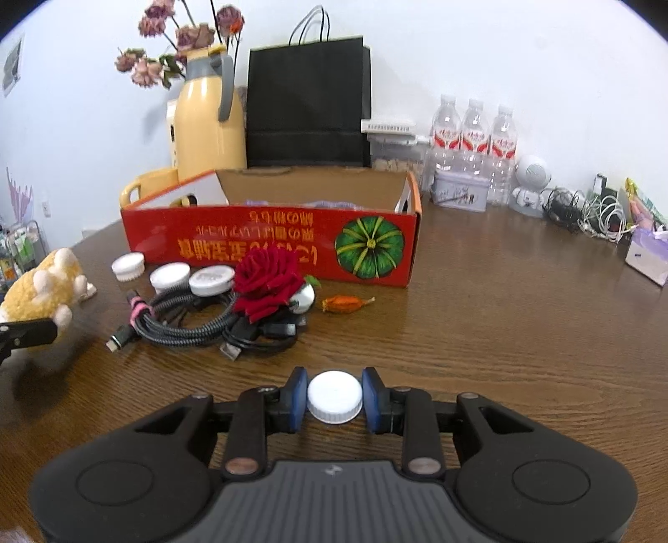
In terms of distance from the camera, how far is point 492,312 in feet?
0.813

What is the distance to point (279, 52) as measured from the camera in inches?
18.78

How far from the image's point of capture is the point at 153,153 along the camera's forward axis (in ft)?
2.522

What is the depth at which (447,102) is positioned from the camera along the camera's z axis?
0.516 metres

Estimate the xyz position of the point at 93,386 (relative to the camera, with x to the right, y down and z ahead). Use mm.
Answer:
(-172, 61, 166)

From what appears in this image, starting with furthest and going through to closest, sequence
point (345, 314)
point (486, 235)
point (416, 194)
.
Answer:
point (486, 235) → point (416, 194) → point (345, 314)

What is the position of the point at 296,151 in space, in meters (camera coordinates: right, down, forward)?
(-0.078, -0.306, 0.580)

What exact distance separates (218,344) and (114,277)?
20.7 centimetres

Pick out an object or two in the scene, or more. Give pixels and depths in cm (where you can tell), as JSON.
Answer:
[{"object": "white bottle cap", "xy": [334, 395], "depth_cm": 11.6}, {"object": "open red cardboard box", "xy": [267, 247]}, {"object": "orange candy wrapper", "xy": [347, 303], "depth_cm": 24.2}, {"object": "plush toy", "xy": [42, 288]}, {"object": "tissue box", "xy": [647, 259]}]

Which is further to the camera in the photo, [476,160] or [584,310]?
[476,160]

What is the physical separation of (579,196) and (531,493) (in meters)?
0.720

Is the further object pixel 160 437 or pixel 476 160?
pixel 476 160

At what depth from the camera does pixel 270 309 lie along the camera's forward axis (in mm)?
206

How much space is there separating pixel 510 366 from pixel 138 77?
777 millimetres

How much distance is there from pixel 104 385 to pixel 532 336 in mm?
331

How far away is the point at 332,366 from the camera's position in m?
0.197

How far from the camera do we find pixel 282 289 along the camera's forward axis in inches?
8.06

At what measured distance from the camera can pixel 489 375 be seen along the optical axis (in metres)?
0.187
